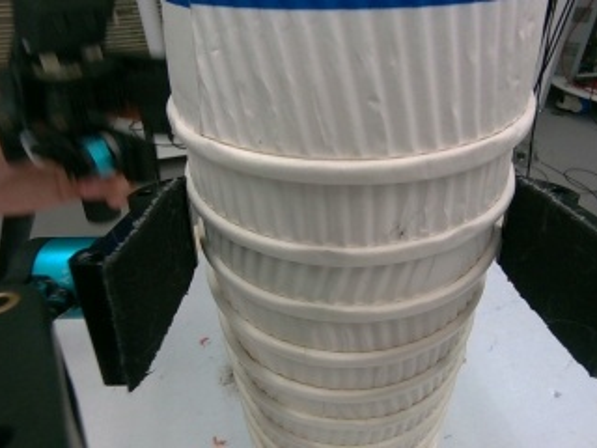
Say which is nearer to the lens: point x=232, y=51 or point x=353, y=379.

Point x=232, y=51.

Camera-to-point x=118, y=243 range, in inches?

2.9 in.

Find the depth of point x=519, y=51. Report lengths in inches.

2.4 in.

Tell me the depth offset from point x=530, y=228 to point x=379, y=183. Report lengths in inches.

-1.1 in.

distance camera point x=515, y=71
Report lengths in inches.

2.4 in.

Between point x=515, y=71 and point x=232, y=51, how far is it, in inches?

1.7 in.

